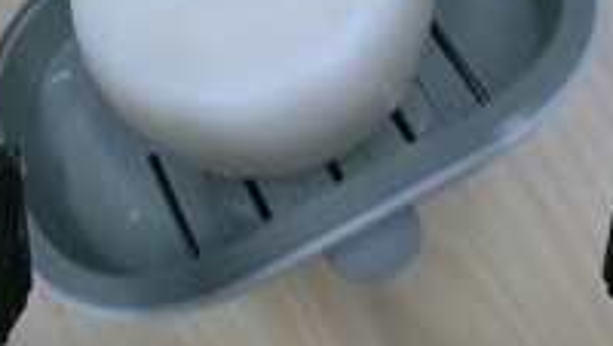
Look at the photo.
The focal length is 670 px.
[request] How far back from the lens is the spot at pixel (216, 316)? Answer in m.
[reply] 0.188 m
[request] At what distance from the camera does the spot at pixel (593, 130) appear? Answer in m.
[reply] 0.190 m
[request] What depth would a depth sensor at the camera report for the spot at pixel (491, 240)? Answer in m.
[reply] 0.191 m
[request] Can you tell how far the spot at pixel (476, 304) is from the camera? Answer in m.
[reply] 0.193 m
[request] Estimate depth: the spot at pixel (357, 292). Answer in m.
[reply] 0.190 m
